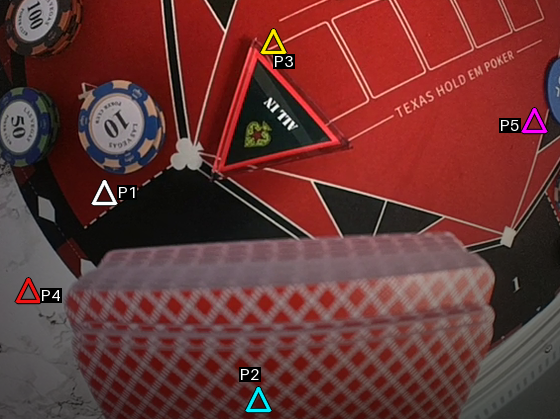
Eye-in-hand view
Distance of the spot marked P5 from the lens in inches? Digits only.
6.6

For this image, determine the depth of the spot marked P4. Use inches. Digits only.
6.7

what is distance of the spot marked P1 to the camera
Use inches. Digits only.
6.2

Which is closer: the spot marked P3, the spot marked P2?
spot marked P2

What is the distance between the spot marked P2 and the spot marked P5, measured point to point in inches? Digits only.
8.9

